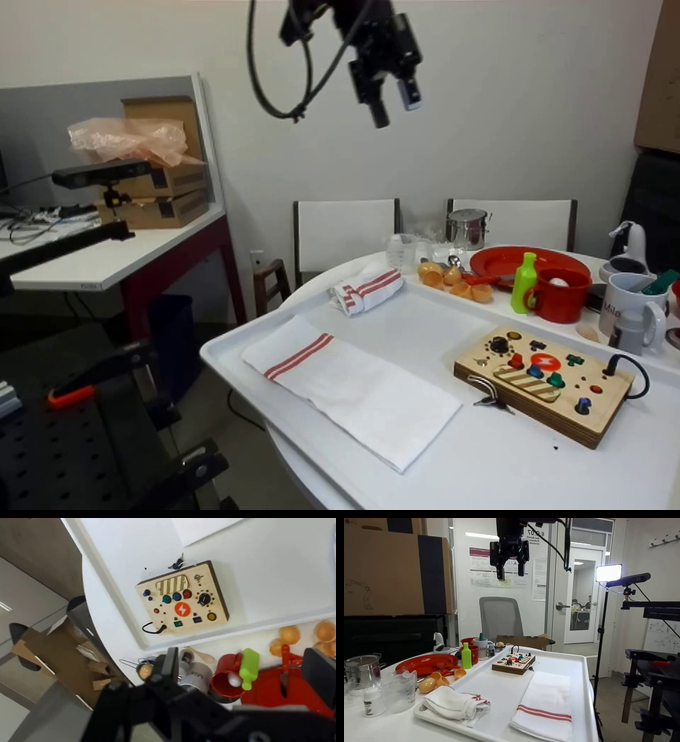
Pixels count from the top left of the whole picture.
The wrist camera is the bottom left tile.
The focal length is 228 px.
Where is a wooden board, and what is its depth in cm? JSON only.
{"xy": [182, 608], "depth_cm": 55.3}
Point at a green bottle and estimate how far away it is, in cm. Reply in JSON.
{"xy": [249, 665], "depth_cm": 54.2}
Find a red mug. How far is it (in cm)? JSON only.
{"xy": [223, 665], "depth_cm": 58.4}
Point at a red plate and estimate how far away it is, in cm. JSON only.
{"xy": [264, 695], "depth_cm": 55.8}
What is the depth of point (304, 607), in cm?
50.7
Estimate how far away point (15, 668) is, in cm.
225.8
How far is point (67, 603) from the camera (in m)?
1.66
